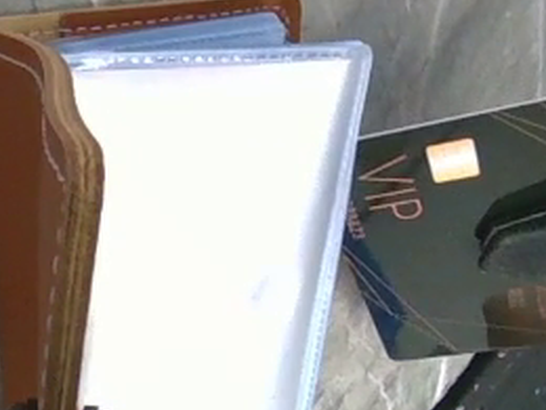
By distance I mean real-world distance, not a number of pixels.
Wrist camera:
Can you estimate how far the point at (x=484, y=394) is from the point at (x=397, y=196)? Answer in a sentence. It's about 13.6 centimeters.
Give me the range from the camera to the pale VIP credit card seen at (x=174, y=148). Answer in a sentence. I can't spot any pale VIP credit card.
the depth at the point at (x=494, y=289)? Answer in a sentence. I'd say 21.5 centimeters.
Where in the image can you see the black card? (x=460, y=232)
